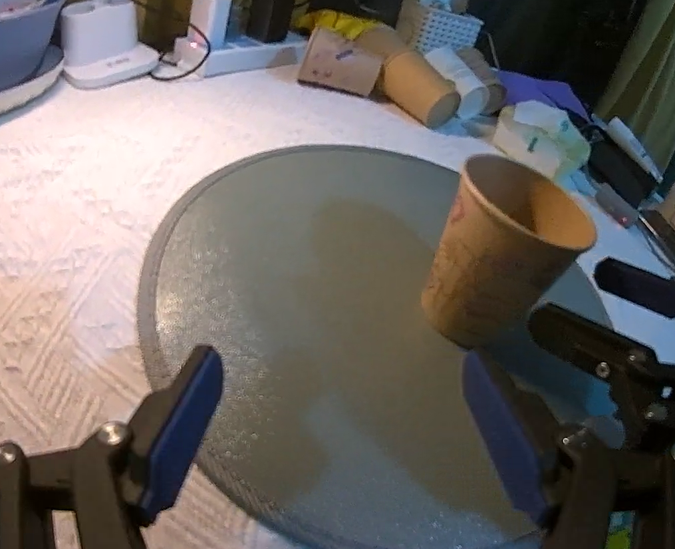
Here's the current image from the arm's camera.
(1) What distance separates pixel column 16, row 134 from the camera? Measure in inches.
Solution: 9.4 inches
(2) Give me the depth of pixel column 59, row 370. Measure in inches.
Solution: 5.7 inches
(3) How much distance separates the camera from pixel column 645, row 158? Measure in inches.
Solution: 18.5 inches
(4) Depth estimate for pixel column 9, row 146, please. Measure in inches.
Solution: 8.9 inches
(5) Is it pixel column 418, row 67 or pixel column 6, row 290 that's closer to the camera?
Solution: Pixel column 6, row 290
